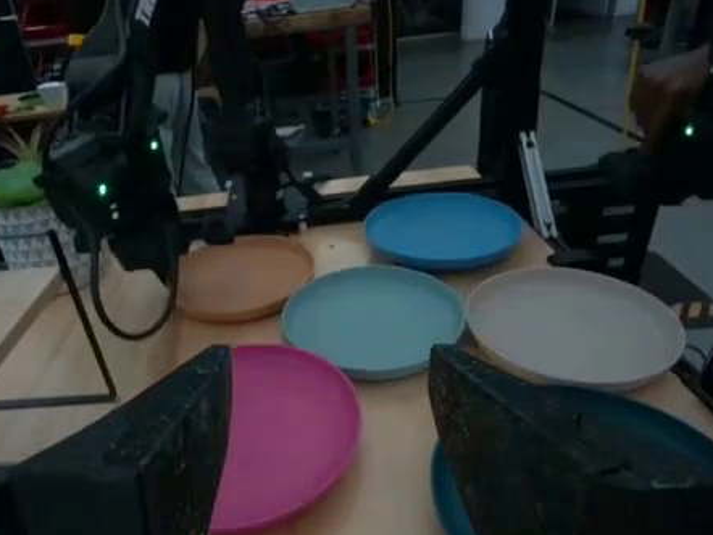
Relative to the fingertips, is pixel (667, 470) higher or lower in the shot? Lower.
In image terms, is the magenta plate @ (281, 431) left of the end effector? Yes.
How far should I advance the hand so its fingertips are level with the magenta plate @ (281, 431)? Roughly 26.8 centimetres.
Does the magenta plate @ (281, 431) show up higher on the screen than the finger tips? No.
